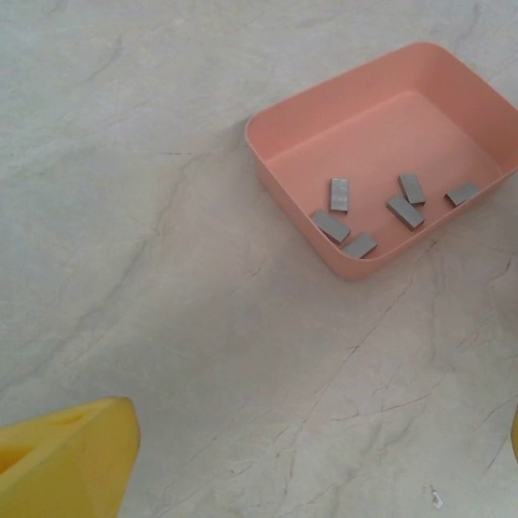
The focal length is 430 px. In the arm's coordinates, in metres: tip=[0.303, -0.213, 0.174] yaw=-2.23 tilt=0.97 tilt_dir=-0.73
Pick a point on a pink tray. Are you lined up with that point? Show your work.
Pink tray: at (410, 112)
Spot straight below the gripper: (295, 465)
Gap right in the picture ~ 0.088 m
Gap up in the picture ~ 0.265 m
Picture right, in the arm's axes = (cos(yaw), sin(yaw)) = (cos(-2.23), sin(-2.23)) = (-0.612, -0.790)
Picture up, in the arm's axes = (-sin(yaw), cos(yaw)) = (0.790, -0.612)
Move = gap right * picture right + gap up * picture up = 0.088 * (-0.612, -0.790) + 0.265 * (0.790, -0.612) = (0.155, -0.232) m
New position = tip + move = (0.303, -0.213) + (0.155, -0.232) = (0.458, -0.445) m
Distance to move = sqrt(0.155**2 + (-0.232)**2) = 0.279 m
Lined up (within 0.02 m)? 0.279 >= 0.02, so no
